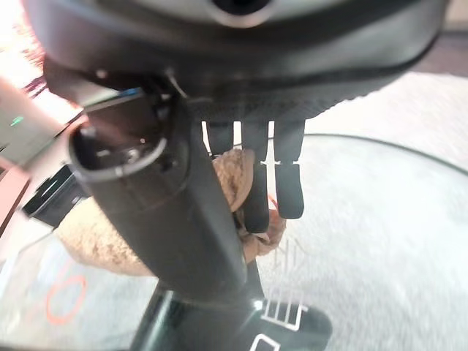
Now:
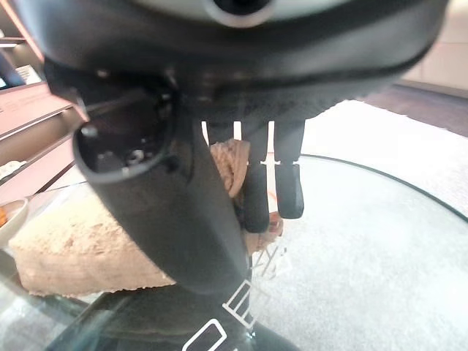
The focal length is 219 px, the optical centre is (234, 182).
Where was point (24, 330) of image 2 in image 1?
out of view
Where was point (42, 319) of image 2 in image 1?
out of view
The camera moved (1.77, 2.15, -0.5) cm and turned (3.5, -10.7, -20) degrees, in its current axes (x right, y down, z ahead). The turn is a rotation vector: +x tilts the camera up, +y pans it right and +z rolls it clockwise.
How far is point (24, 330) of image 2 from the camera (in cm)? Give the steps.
Match in image 1: out of view, so can't triangulate
Estimated depth: about 13.3 cm
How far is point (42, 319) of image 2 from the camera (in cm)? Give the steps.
Match in image 1: out of view, so can't triangulate
Estimated depth: about 13.9 cm
